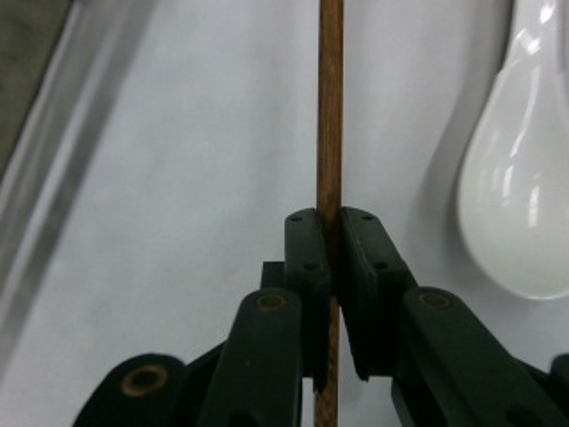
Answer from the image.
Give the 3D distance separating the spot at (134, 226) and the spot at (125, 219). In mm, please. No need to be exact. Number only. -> 4
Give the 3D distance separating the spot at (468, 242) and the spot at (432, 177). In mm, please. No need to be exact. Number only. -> 27
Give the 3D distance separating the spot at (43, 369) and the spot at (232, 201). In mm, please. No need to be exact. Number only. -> 91
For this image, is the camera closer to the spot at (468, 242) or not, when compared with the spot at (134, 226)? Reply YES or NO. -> YES
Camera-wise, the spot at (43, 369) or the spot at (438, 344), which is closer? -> spot at (438, 344)
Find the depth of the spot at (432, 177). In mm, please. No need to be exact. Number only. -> 128
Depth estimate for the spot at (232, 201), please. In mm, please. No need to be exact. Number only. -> 131
